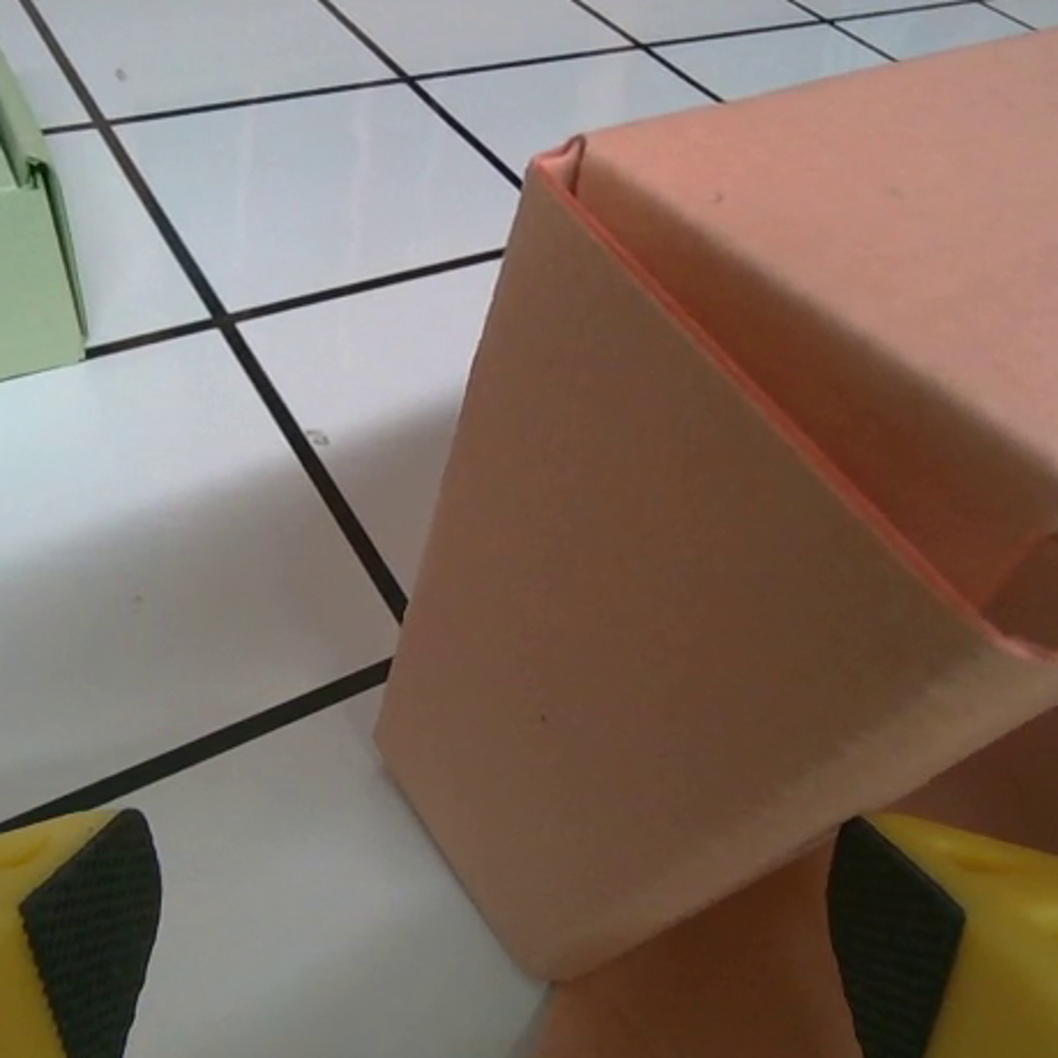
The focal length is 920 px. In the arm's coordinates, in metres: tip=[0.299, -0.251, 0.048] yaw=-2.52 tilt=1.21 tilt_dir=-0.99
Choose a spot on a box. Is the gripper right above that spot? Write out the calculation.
Box: at (830, 344)
Going straight down, the gripper lands at: (453, 978)
Offset right in the image ~ 0.011 m
Offset up in the image ~ 0.005 m
Image right, in the arm's axes = (cos(yaw), sin(yaw)) = (cos(-2.52), sin(-2.52)) = (-0.813, -0.582)
Image up, in the arm's axes = (-sin(yaw), cos(yaw)) = (0.582, -0.813)
Move = offset right * image right + offset up * image up = 0.011 * (-0.813, -0.582) + 0.005 * (0.582, -0.813) = (-0.006, -0.010) m
Goal = tip + move = (0.299, -0.251) + (-0.006, -0.010) = (0.293, -0.261) m
Length of the move = sqrt((-0.006)**2 + (-0.010)**2) = 0.012 m
Lined up (within 0.02 m)? 0.012 < 0.02, so yes
